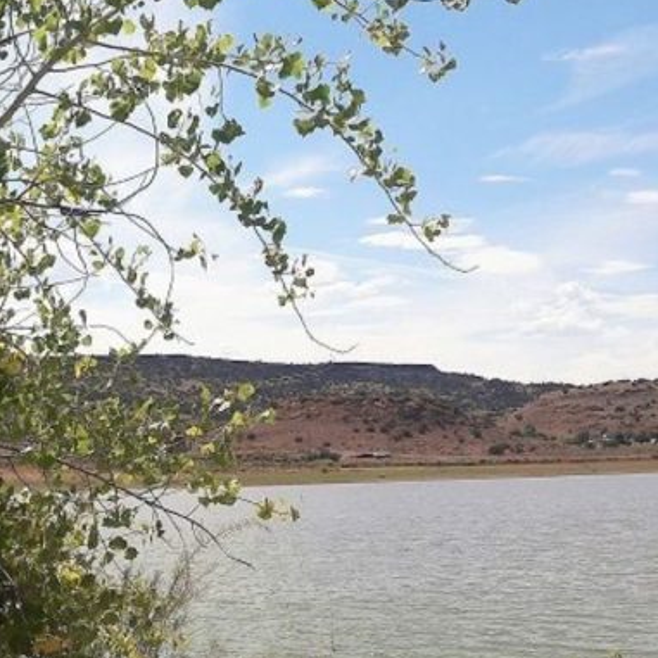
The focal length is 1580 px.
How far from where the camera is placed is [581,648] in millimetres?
15786

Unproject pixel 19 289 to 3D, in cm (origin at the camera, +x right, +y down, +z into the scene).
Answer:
(-115, -15, 585)

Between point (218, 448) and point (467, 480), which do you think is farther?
point (467, 480)

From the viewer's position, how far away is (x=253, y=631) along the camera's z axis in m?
17.1

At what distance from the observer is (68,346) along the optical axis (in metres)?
5.83

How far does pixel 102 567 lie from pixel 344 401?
70.3m

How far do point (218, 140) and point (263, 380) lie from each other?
1143 mm

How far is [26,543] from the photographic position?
5.16 m

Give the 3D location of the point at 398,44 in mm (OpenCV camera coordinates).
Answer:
(227, -941, 5252)

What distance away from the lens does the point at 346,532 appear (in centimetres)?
3675

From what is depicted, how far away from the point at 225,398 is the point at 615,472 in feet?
239

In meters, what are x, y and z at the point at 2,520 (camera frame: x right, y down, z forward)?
(-1.06, 0.63, 5.10)

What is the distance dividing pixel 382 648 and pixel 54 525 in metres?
11.0

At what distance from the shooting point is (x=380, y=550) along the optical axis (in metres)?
30.6

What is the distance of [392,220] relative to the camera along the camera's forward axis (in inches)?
209

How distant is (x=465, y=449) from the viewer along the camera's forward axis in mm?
77225

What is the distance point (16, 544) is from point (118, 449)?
0.57 m

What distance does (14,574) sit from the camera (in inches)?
198

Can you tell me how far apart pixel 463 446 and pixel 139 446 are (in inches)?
2857
